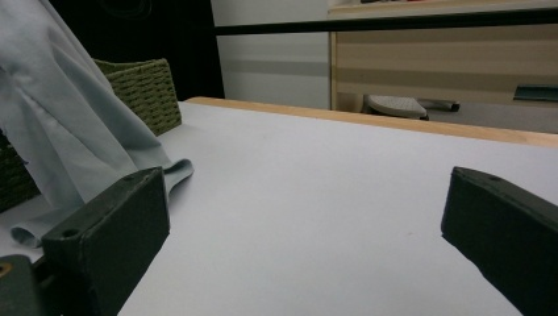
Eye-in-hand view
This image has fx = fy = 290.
In the real scene, the basket seen at column 141, row 92 and pixel column 174, row 62 are separated by 4.2 ft, point to point.
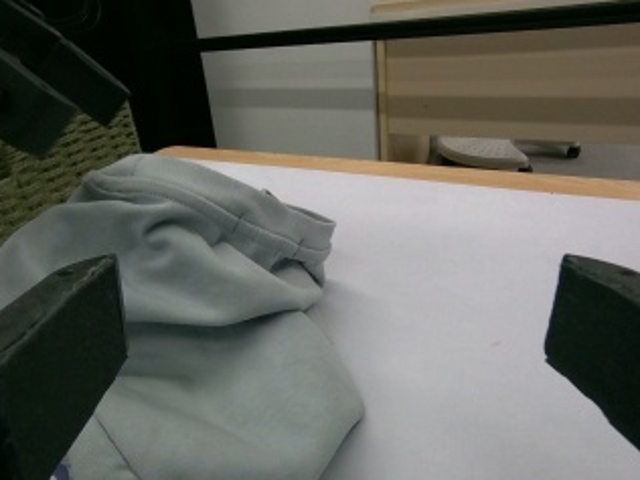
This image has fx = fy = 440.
In the real scene, the garment seen at column 191, row 280 and pixel column 345, row 270 are separated by 0.5 ft, point to point.
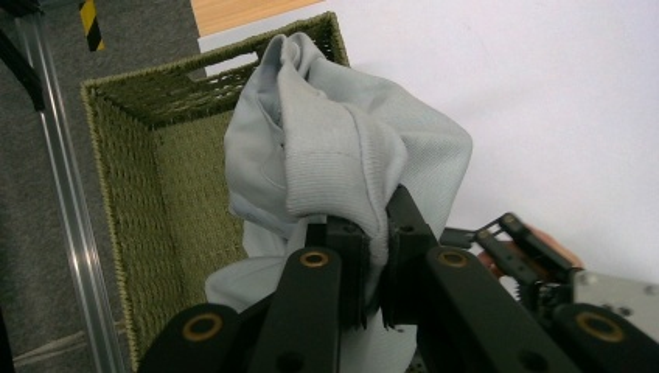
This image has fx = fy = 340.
In the real scene, the cloth seen at column 342, row 165 and pixel column 177, row 17 are separated by 4.3 ft, point to point.
